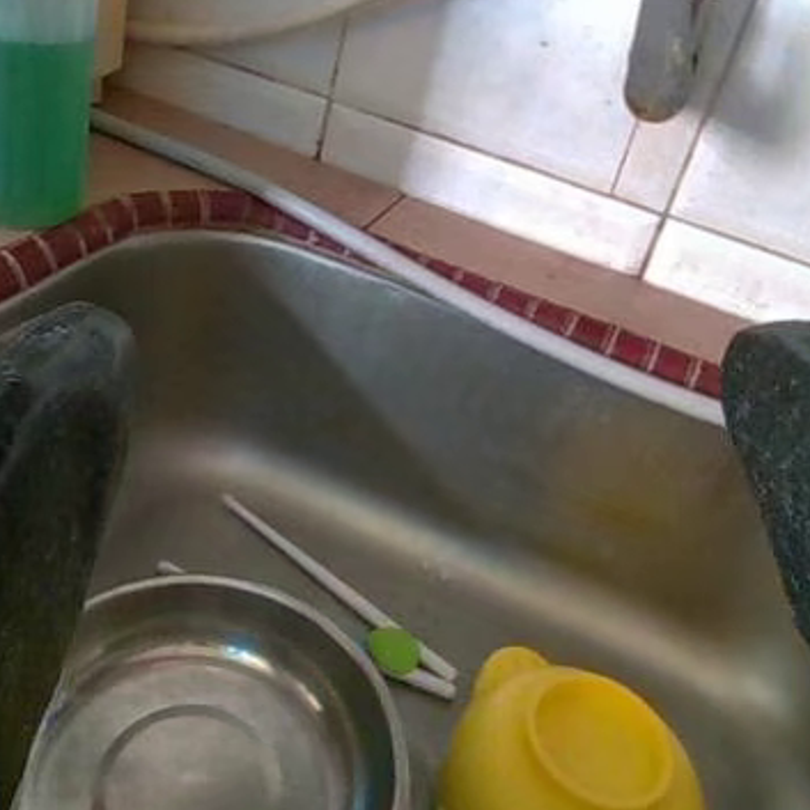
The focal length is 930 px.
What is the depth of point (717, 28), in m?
0.422
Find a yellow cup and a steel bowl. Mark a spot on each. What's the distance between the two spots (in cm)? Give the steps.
Yellow cup: at (567, 772), depth ~ 34.4 cm
Steel bowl: at (205, 723), depth ~ 39.2 cm
Offset in the image plane ~ 14.4 cm
Depth offset = 39.2 - 34.4 = 4.8 cm
Straight-line distance = sqrt(offset in the image plane**2 + depth offset**2) = sqrt(14.4**2 + 4.8**2) = 15.2 cm
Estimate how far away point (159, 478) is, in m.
0.486
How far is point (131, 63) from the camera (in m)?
0.555
